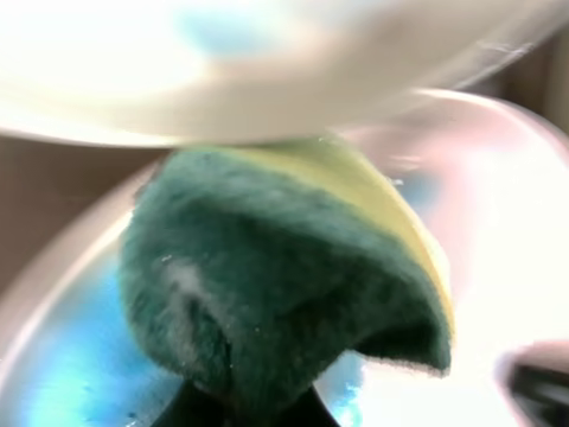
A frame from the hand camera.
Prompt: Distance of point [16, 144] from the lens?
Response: 68 mm

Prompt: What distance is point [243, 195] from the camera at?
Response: 70 mm

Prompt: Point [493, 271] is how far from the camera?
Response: 145 mm

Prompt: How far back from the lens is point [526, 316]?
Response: 157 mm

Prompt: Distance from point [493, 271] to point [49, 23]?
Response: 152 mm

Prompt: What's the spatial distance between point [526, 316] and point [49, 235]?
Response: 168 mm

